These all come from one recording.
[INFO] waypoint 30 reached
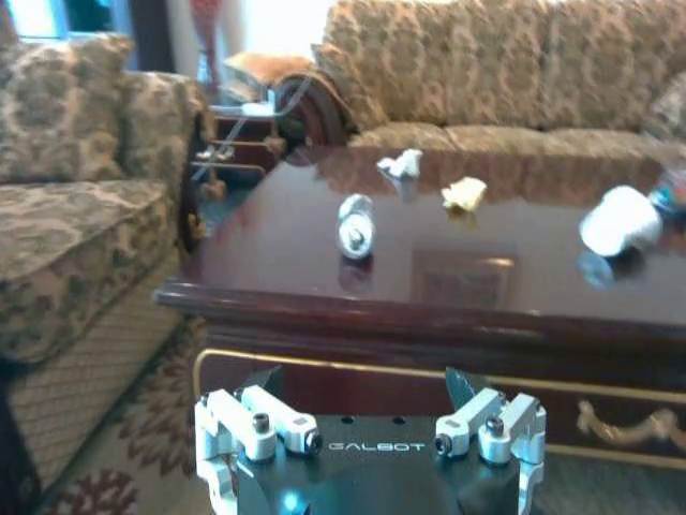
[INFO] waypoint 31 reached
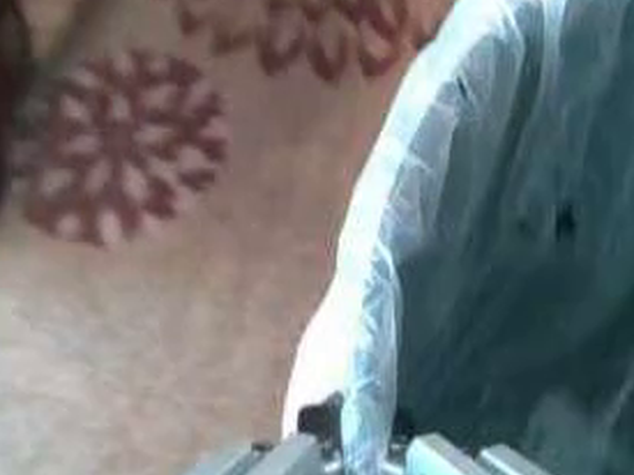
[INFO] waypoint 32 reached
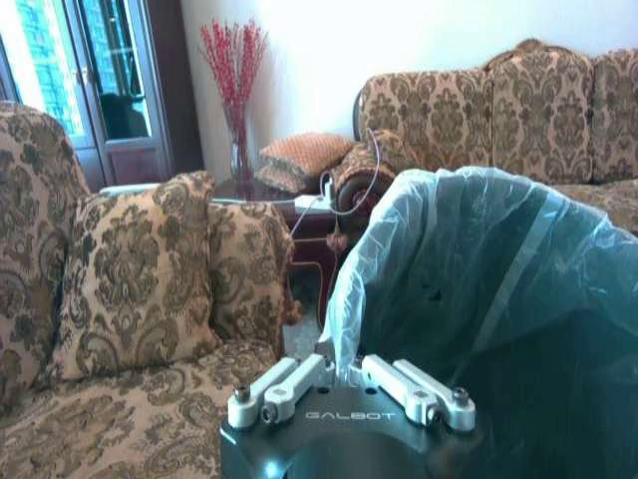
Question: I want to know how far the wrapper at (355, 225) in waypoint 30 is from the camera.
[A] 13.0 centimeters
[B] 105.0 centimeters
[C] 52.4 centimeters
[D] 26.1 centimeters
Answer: C

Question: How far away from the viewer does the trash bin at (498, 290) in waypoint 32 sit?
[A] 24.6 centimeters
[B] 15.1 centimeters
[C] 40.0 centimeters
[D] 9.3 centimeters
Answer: A

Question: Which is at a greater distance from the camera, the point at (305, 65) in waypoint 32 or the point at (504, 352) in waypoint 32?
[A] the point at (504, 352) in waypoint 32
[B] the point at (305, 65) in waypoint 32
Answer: B

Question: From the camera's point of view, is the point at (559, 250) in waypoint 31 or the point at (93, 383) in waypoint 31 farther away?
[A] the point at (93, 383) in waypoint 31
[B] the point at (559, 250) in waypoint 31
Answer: A

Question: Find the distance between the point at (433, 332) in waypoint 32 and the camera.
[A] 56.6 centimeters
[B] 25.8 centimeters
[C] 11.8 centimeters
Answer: B

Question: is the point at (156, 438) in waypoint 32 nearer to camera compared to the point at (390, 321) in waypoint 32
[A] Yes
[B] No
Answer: B

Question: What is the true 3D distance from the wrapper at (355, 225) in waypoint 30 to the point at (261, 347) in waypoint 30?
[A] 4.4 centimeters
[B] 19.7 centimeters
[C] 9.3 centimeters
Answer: B

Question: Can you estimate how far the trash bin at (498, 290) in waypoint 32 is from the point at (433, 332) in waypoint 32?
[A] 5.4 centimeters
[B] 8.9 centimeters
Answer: A

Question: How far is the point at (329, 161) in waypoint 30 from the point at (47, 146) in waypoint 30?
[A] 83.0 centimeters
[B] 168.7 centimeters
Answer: A

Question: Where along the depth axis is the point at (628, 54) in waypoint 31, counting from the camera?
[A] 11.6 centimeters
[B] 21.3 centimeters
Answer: B

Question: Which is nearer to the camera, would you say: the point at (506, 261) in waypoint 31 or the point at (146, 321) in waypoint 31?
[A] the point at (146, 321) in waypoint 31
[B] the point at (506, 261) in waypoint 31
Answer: B

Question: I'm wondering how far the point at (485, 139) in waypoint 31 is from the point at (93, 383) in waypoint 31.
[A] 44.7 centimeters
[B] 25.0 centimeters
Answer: A

